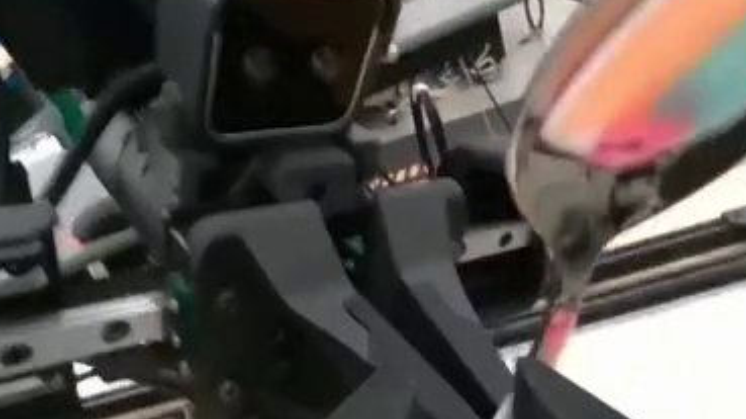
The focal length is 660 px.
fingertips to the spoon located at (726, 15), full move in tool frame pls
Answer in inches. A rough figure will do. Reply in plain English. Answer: Travel 1 inch right, 2 inches up and 1 inch back.
